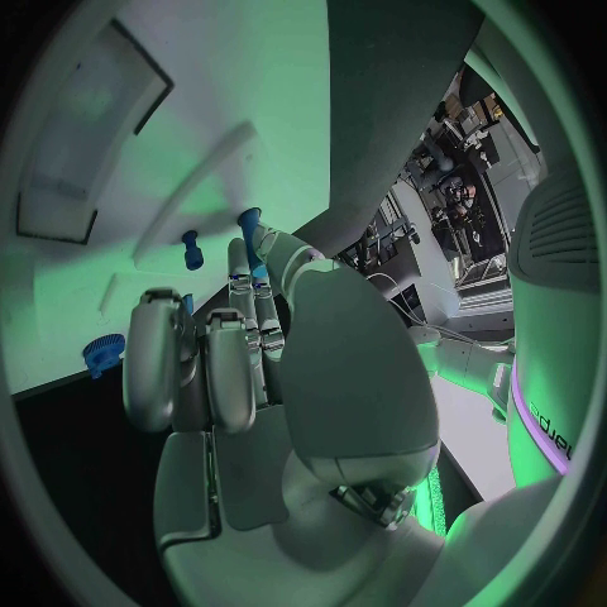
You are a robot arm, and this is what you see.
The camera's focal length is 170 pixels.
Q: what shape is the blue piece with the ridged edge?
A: it's round, with small teeth around its edge like a gear.
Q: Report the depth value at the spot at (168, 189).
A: roughly 70 mm
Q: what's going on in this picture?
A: a grey robot hand, seen through a round fisheye view, is reaching toward small blue parts on a pale table under greenish light.
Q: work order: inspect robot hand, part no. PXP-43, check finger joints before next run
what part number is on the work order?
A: PXP-43
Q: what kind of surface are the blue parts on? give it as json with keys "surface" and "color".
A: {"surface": "flat tabletop", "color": "white, tinted green by the light"}
